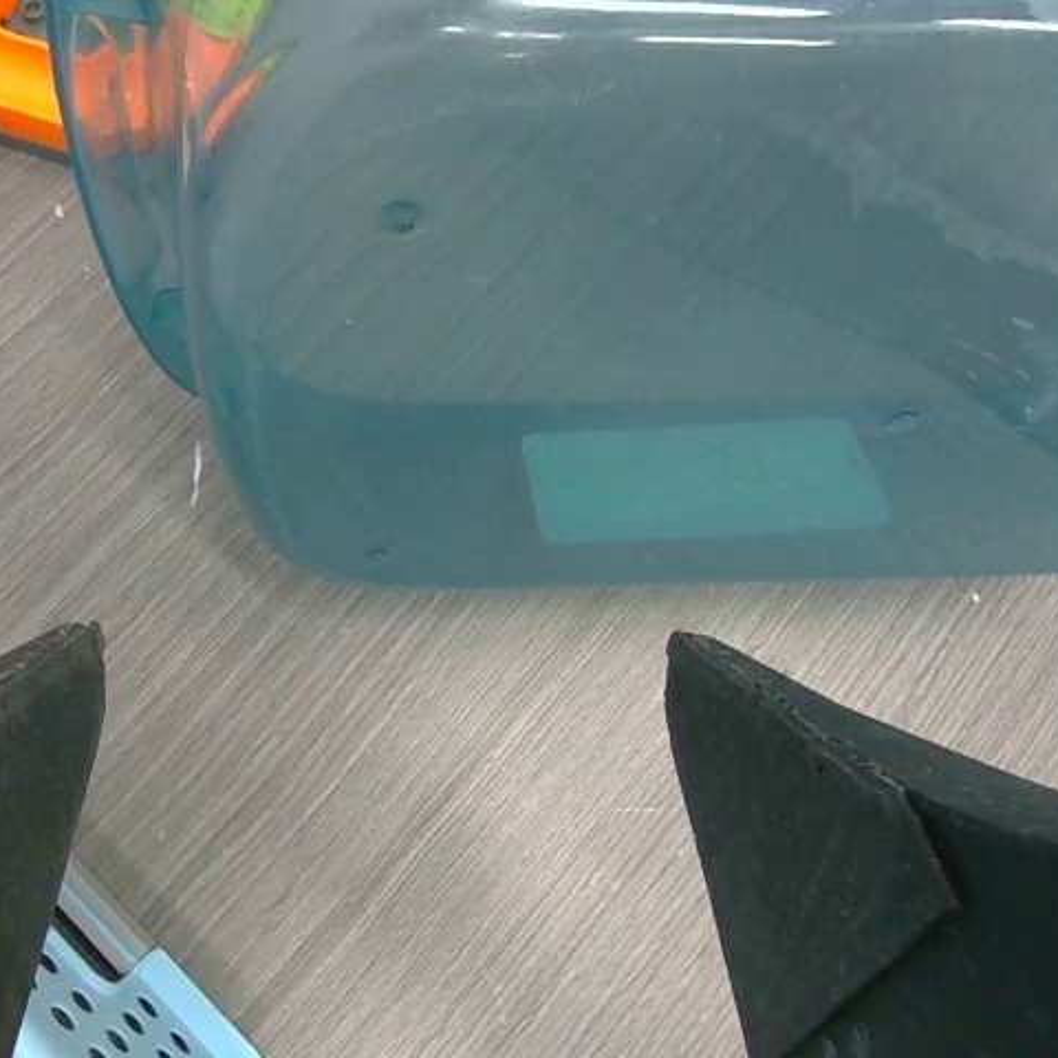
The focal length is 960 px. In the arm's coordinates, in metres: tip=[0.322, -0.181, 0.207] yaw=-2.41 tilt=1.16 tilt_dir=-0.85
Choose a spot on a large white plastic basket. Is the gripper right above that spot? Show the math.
Large white plastic basket: at (115, 1012)
Spot straight below the gripper: (378, 742)
Offset right in the picture ≈ -0.076 m
Offset up in the picture ≈ -0.080 m
Picture right, in the arm's axes = (cos(yaw), sin(yaw)) = (cos(-2.41), sin(-2.41)) = (-0.744, -0.668)
Picture up, in the arm's axes = (-sin(yaw), cos(yaw)) = (0.668, -0.744)
Move = offset right × picture right + offset up × picture up = -0.076 × (-0.744, -0.668) + (-0.080) × (0.668, -0.744) = (0.003, 0.110) m
New position = tip + move = (0.322, -0.181) + (0.003, 0.110) = (0.325, -0.071) m
Length of the move = √(0.003² + 0.110²) = 0.110 m
Lined up (within 0.02 m)? 0.110 ≥ 0.02, so no
